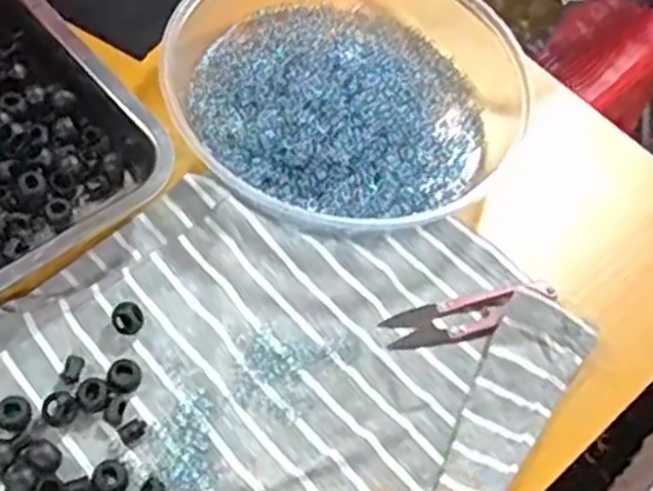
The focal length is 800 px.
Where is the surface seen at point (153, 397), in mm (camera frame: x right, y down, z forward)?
(-91, 80, 415)

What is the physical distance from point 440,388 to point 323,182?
13.5 centimetres

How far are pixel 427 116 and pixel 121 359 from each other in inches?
9.84

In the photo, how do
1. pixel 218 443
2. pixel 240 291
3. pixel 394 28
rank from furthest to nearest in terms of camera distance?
1. pixel 394 28
2. pixel 240 291
3. pixel 218 443

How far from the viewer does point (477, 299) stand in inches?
18.76

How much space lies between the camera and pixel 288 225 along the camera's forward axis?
18.65 inches

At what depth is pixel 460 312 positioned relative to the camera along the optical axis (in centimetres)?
47.0

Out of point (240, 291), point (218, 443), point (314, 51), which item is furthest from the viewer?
point (314, 51)

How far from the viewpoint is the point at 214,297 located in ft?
1.469

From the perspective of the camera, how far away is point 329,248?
1.553ft

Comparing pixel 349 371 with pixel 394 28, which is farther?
pixel 394 28

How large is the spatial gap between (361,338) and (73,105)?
0.728ft

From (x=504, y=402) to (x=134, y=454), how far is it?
0.197m

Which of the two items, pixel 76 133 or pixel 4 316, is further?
pixel 76 133

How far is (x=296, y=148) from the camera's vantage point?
478 mm

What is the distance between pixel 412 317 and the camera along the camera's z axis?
46.4cm

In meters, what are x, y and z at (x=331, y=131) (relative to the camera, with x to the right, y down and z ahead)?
(0.002, -0.067, 0.478)

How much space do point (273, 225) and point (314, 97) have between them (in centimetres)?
8.1

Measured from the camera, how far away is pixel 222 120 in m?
0.495

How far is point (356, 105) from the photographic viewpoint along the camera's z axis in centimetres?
48.6

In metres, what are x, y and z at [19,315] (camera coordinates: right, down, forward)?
(-0.164, 0.037, 0.415)

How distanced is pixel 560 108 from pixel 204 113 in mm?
249

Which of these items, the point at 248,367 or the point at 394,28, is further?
the point at 394,28
